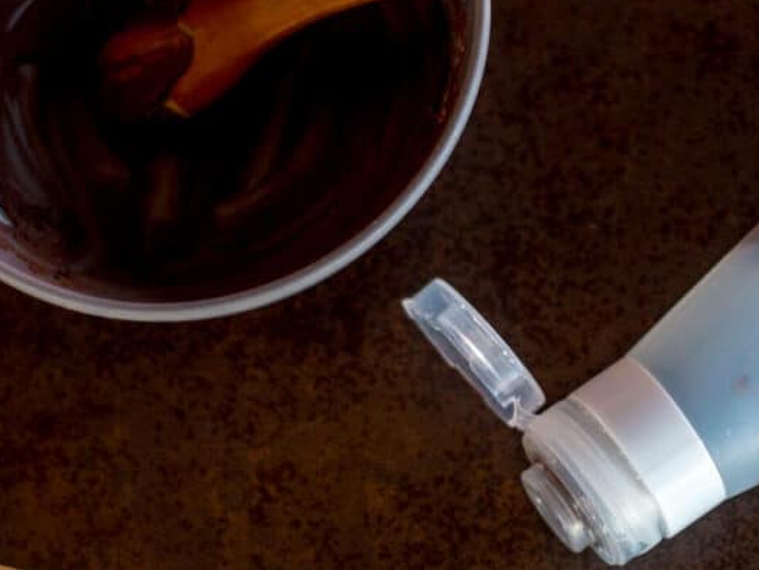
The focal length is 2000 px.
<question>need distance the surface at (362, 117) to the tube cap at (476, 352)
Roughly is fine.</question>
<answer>5 centimeters</answer>
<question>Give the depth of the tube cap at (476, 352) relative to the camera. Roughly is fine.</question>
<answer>38 centimeters</answer>
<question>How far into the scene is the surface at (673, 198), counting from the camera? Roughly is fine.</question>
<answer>40 centimeters</answer>
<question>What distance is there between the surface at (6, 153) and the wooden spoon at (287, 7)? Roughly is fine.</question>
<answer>6 centimeters</answer>
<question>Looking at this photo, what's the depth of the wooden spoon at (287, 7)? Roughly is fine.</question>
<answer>34 centimeters</answer>
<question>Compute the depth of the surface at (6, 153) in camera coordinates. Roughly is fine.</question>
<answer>35 centimeters</answer>
